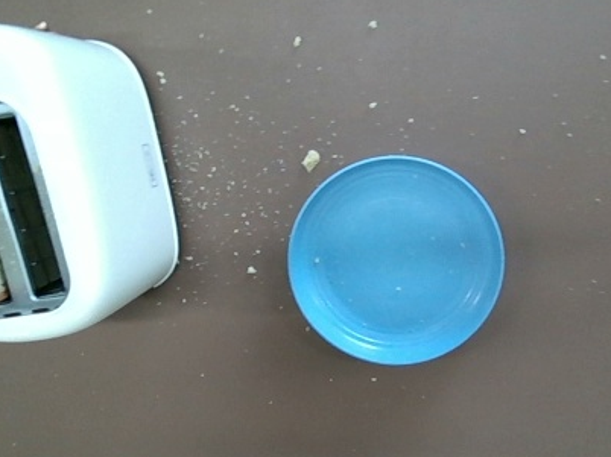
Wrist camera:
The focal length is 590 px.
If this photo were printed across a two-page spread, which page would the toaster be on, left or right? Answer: left
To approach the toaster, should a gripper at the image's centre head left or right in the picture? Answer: left
